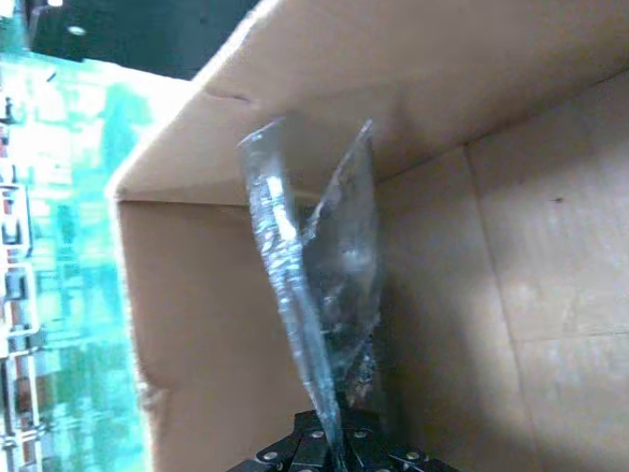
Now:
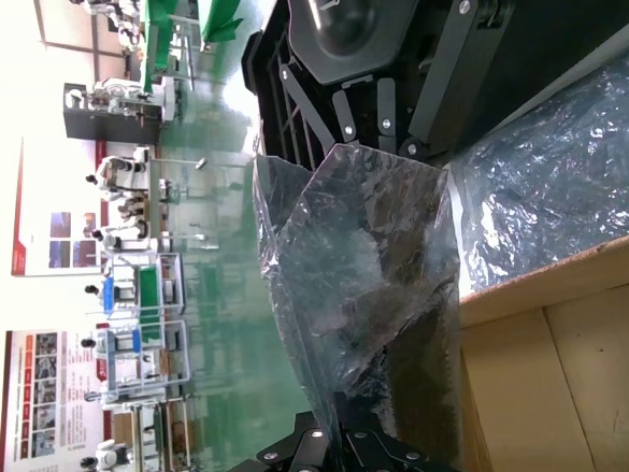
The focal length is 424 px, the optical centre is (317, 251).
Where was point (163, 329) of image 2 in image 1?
[4, 274]
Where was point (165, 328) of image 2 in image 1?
[5, 273]
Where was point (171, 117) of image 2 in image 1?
[10, 13]
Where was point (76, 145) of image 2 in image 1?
out of view
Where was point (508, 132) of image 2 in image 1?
out of view
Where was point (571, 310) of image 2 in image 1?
[508, 142]
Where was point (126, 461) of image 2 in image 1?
out of view
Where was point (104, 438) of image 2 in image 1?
out of view
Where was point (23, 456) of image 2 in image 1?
out of view
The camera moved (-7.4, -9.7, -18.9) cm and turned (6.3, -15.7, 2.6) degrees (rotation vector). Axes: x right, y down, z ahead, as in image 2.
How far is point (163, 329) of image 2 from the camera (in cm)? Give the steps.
In image 1: (4, 274)
Lens distortion: small
Corrected for the turn = (4, 274) rotated by (-6.3, 15.7, -2.6) degrees = (156, 325)
Parallax in x = 156 - 163 = -7 px, too small to triangulate
Estimated depth: about 607.5 cm
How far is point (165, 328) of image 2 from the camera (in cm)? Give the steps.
In image 1: (5, 273)
Lens distortion: small
Corrected for the turn = (5, 273) rotated by (-6.3, 15.7, -2.6) degrees = (157, 324)
Parallax in x = 157 - 165 = -8 px, too small to triangulate
Estimated depth: about 607.9 cm
